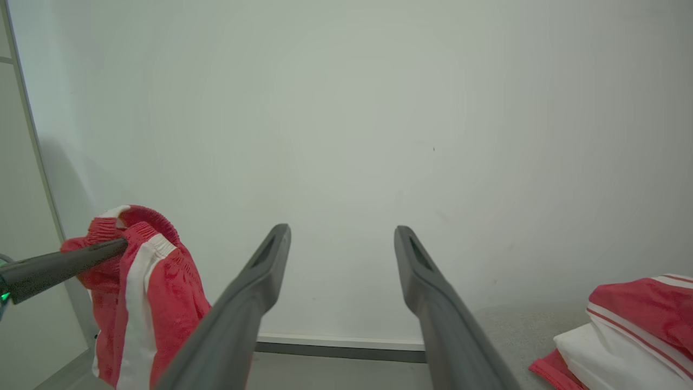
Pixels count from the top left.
> So how far away from us is point <455, 224> in this picture in centimeters?
Maybe 63.2 cm.
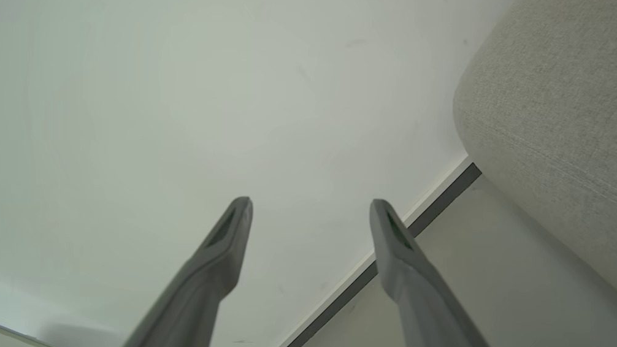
> So how far away from us is point <187, 43> in this picture in centimeters?
Maybe 56.8 cm.
